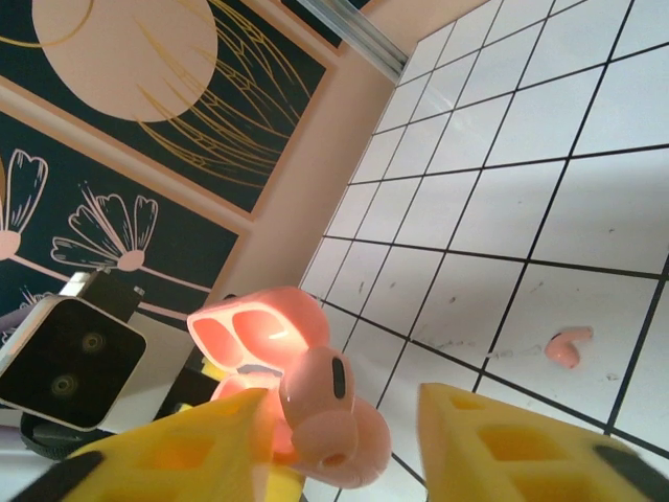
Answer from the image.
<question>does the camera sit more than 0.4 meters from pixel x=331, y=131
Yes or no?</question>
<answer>yes</answer>
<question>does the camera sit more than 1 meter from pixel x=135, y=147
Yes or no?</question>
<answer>no</answer>
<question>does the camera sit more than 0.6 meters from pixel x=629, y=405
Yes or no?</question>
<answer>no</answer>
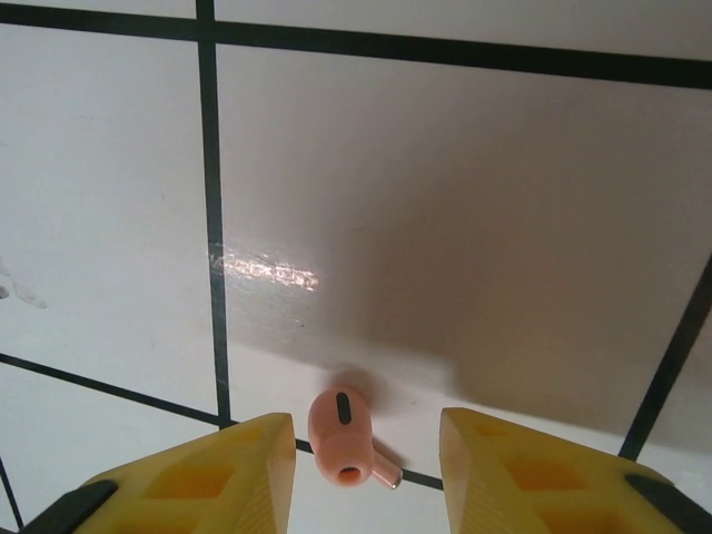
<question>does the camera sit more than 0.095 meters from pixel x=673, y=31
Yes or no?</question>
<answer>no</answer>
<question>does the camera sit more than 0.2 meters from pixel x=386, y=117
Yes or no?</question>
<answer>no</answer>
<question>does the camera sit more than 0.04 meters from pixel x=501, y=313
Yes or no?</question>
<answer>yes</answer>
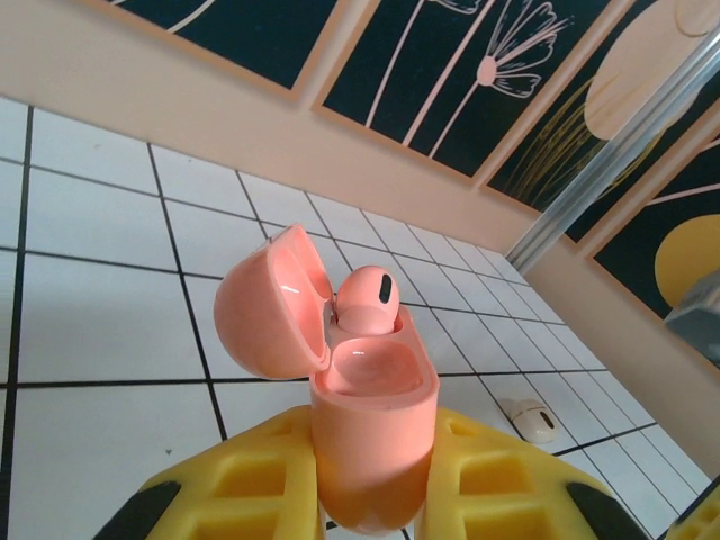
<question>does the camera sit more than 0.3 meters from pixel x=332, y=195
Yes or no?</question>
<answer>yes</answer>
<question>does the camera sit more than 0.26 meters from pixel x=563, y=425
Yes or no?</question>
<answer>yes</answer>
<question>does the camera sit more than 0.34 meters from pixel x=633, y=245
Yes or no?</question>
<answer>yes</answer>
